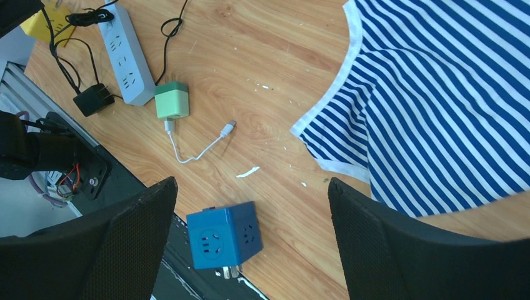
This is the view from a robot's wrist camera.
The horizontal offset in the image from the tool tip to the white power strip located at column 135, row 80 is 176 millimetres to the left.
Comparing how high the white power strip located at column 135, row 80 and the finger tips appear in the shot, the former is higher.
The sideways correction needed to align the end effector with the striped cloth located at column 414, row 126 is 146 millimetres to the right.
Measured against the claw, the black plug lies left.
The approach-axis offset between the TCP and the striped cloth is 94 millimetres.
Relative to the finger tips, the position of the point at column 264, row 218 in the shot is lower.
